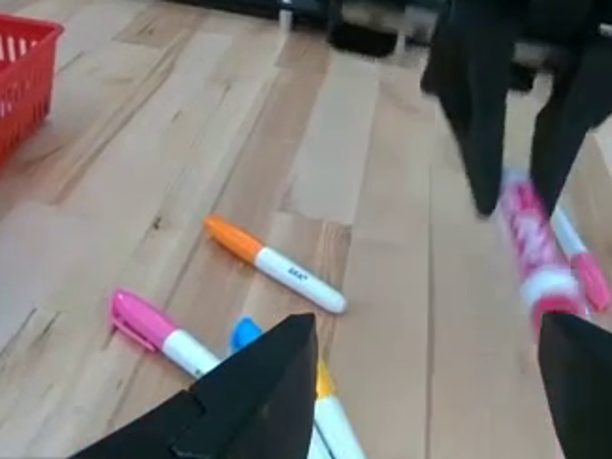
[request] Would a move to the left bring the gripper in line with the marker at pixel (230, 234)? (Y/N)
[reply] Y
[request] Along the approach direction, how far is the marker at pixel (230, 234) past the fingertips? [centimeters]
[reply] 19.3 cm
